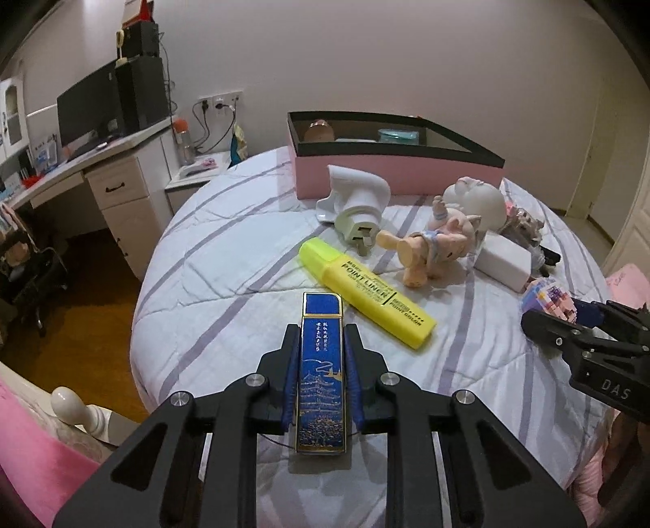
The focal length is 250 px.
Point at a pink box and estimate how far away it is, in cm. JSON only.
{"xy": [425, 167], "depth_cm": 24.5}
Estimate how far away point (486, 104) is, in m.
1.16
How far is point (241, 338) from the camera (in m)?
0.13
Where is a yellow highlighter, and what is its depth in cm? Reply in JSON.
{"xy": [335, 270], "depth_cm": 15.6}
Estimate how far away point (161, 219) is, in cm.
93.8
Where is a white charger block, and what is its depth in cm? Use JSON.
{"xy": [502, 259], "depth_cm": 15.9}
